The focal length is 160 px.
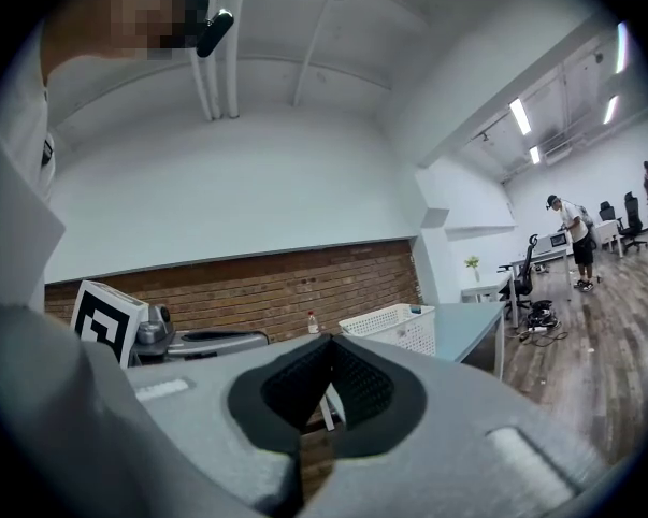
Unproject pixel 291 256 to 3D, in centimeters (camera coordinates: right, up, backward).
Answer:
(-23.9, 2.0, -119.2)

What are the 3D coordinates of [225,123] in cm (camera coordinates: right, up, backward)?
(-93.4, 125.9, -110.8)

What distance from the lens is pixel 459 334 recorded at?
63.1cm

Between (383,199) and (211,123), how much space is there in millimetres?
1802

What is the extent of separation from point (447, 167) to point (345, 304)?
2785 mm

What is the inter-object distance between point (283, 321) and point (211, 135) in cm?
166.7

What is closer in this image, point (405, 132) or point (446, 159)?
point (405, 132)

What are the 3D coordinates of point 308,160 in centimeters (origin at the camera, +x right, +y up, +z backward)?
(-13.3, 84.2, -125.8)

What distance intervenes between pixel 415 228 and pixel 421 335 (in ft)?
4.003

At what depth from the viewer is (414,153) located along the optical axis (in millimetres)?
1353

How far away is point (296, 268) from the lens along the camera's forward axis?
3.884ft

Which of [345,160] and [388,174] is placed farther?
[388,174]

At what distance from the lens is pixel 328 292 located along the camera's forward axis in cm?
121.8

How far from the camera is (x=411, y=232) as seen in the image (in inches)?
56.43

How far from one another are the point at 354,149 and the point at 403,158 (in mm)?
560

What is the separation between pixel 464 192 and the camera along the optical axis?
2046mm

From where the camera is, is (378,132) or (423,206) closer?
(423,206)

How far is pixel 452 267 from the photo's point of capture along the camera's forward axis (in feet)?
4.751

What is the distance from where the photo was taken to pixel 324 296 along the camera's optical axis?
120.3cm

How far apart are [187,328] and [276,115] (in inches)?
78.69

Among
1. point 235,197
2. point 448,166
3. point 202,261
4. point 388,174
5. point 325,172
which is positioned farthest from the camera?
point 448,166

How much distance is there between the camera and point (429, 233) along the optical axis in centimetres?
143.4

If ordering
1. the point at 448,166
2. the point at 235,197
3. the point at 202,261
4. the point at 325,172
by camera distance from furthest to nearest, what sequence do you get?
the point at 448,166, the point at 325,172, the point at 235,197, the point at 202,261
